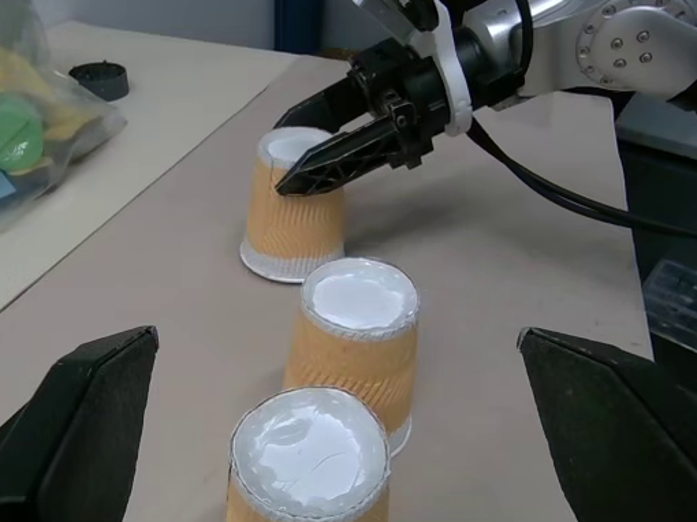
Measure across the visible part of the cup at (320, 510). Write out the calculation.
Real size ≈ 5.3 cm
Endpoints: (227, 504), (387, 515)
Size in pixels = √((387 - 227)² + (515 - 504)²) = 160 px
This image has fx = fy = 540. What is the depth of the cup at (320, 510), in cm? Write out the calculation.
Distance from the camera = focal length × real size / size in pixels = 540 × 5.3 / 160 = 17.9 cm
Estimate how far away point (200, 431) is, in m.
0.270
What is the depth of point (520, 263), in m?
0.375
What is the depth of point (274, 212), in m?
0.335
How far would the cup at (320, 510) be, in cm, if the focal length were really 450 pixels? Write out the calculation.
Distance from the camera = focal length × real size / size in pixels = 450 × 5.3 / 160 = 14.9 cm
